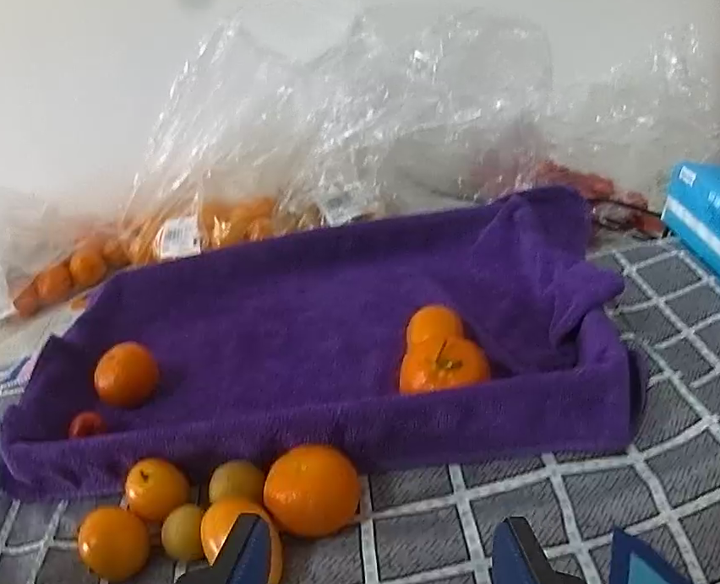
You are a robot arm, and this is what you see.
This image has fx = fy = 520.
Q: Is pixel (286,113) at a shallower depth than pixel (455,59)? Answer yes or no.
A: no
Q: Is pixel (696,451) at a shallower depth than pixel (673,195)? Answer yes or no.
A: yes
Q: Is pixel (501,373) at a shallower depth than pixel (139,17)? Answer yes or no.
A: yes
Q: Depth to pixel (536,392), please. Give it in inches. A rough figure will do.
A: 8 inches
Q: How far is pixel (536,392) to pixel (455,59), in inches? A rough figure will do.
A: 9 inches
Q: Find the distance between pixel (286,113) and pixel (501,373). Give it in inches. A rough figure will do.
A: 13 inches
Q: Using depth, how far is pixel (673,195) from pixel (139,17), in inches? A rough figure will do.
A: 21 inches
